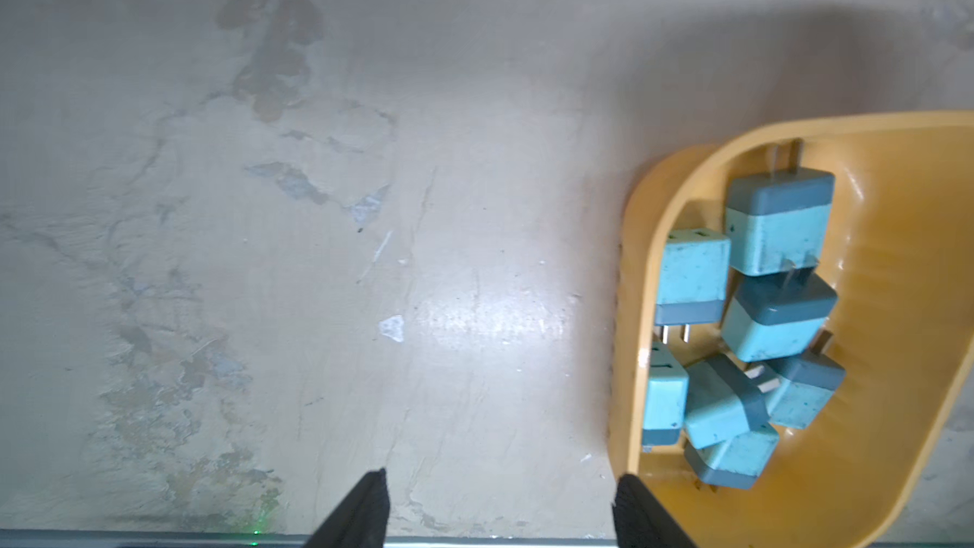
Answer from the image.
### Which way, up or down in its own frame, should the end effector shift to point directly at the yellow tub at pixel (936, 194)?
For pointing at the yellow tub at pixel (936, 194), the required vertical shift in the tool frame is up.

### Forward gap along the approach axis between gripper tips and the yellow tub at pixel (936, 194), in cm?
Measured along the approach axis, the fingertips are short of the yellow tub at pixel (936, 194) by 11.7 centimetres.

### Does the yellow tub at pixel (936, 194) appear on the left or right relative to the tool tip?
Horizontally, the yellow tub at pixel (936, 194) is offset from the gripper to the right.

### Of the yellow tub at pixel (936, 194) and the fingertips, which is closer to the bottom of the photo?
The fingertips are nearer the bottom of the photo than the yellow tub at pixel (936, 194).

